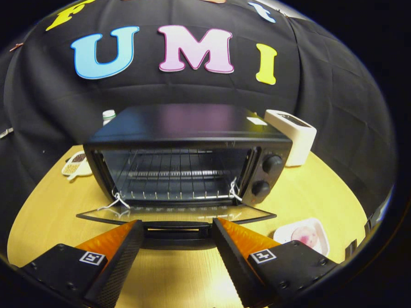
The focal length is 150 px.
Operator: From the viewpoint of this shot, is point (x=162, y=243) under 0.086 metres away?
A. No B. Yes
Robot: A
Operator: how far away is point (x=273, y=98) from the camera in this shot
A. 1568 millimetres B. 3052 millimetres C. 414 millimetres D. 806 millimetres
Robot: D
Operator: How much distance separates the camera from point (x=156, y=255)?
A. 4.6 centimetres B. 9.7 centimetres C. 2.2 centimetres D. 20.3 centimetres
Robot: D
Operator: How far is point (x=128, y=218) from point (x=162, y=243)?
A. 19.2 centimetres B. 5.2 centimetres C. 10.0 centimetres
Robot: A
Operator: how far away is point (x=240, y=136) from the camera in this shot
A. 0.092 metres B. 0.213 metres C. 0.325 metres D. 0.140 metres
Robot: B
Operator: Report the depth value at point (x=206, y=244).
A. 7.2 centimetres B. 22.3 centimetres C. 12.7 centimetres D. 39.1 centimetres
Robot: C
